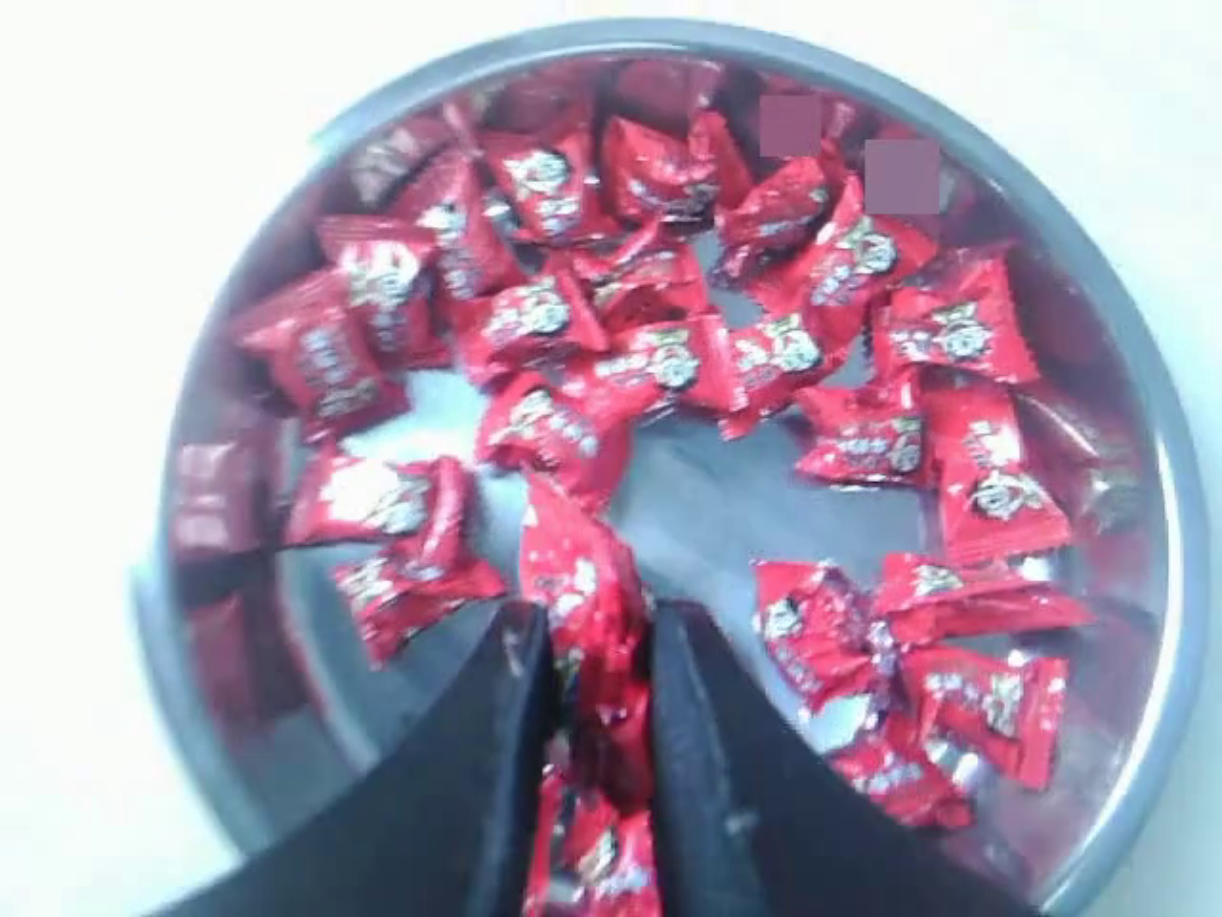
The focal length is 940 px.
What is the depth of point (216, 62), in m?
0.264
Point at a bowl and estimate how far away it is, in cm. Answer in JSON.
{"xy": [281, 715], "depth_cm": 21.8}
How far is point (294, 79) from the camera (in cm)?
26.3
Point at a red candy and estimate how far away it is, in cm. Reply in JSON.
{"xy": [537, 428], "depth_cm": 22.6}
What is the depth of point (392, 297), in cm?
22.9
